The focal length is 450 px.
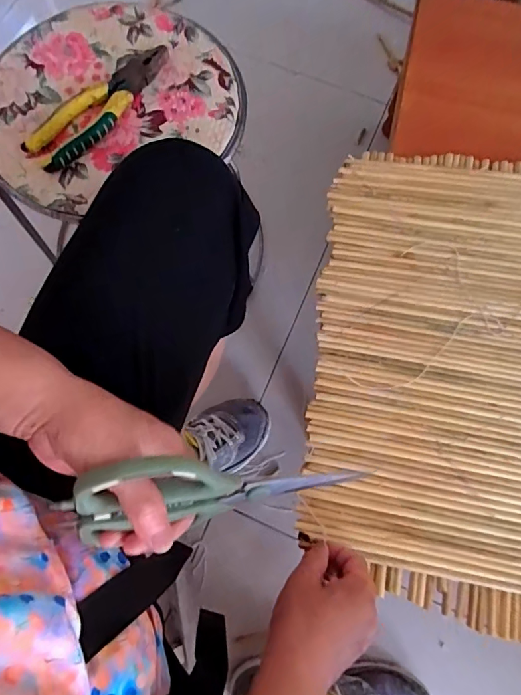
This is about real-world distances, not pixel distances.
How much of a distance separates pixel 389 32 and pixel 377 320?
79.9cm

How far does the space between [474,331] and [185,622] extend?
20.85 inches

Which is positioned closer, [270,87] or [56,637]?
[56,637]

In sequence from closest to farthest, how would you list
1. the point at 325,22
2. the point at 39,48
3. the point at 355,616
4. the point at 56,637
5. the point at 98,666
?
the point at 56,637 → the point at 98,666 → the point at 355,616 → the point at 39,48 → the point at 325,22

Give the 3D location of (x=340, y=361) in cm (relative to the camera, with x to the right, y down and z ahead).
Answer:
(8.4, 1.5, 47.3)

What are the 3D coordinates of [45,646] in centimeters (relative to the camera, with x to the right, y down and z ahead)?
(-11.1, 15.5, 23.3)

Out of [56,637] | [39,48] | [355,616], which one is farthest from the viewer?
[39,48]

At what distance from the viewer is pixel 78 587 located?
11.69 inches

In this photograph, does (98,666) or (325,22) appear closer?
(98,666)

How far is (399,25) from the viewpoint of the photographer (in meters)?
0.927

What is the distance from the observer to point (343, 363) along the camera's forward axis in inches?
18.58

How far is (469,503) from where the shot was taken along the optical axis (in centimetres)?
43.5

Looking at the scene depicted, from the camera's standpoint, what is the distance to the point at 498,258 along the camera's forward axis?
0.502m

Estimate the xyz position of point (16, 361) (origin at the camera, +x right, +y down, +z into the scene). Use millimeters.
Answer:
(-148, 9, 271)

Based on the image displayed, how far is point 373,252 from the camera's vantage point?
509mm

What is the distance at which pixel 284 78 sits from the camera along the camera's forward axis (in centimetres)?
102.4

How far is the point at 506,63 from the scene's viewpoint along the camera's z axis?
575mm

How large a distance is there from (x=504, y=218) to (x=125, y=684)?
1.835 feet

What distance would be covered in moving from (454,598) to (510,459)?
0.142 m

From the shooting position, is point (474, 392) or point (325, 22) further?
point (325, 22)

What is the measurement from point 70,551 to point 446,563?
12.93 inches

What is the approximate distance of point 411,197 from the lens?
20.68 inches

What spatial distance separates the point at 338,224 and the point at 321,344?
147mm
